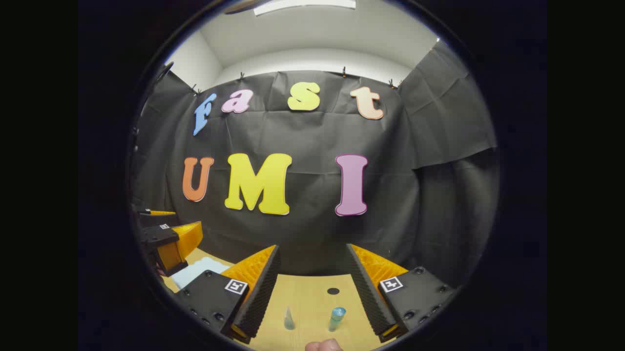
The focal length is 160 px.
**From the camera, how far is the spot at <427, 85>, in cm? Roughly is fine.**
approximately 67 centimeters

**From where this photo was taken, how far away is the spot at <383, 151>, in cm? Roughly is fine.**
approximately 76 centimeters

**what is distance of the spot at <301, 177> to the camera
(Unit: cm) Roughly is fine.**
approximately 71 centimeters

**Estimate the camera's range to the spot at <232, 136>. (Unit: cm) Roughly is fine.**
approximately 80 centimeters

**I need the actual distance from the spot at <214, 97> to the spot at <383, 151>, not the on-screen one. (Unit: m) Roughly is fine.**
approximately 1.37 meters

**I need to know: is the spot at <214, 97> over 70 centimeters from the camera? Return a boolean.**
true

